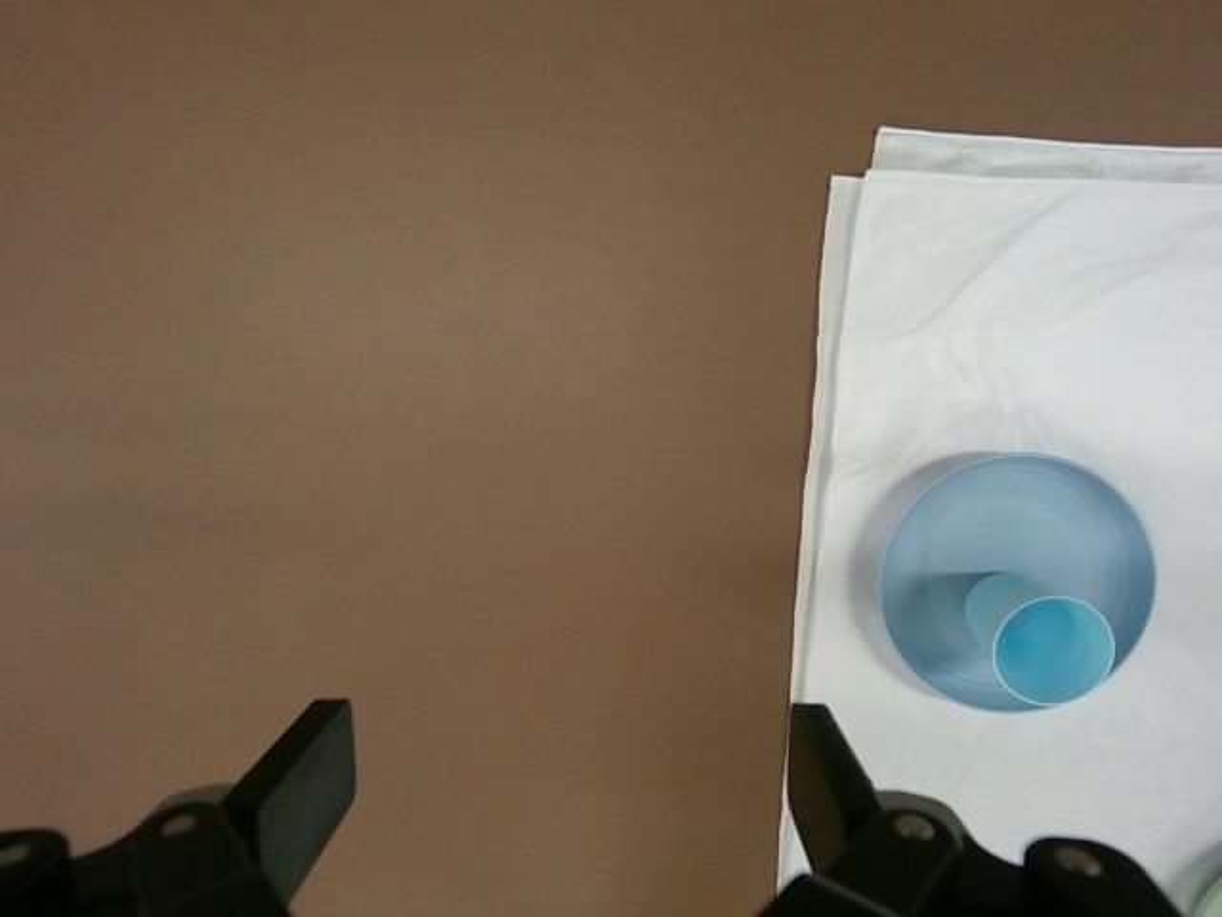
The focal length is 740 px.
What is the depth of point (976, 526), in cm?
55.8
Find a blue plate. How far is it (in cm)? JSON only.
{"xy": [1037, 516], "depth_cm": 55.2}
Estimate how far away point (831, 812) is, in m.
0.119
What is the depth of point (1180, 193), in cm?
52.2
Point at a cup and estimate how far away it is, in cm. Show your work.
Location: (1051, 644)
Opposite edges: (1012, 693), (1056, 593)
Span in pixels = √((1056 - 1012)² + (693 - 593)²) = 109 px
Physical span ≈ 7.4 cm
Distance from the camera = focal length · physical span / span in pixels = 740 · 7.4 / 109 = 50.2 cm
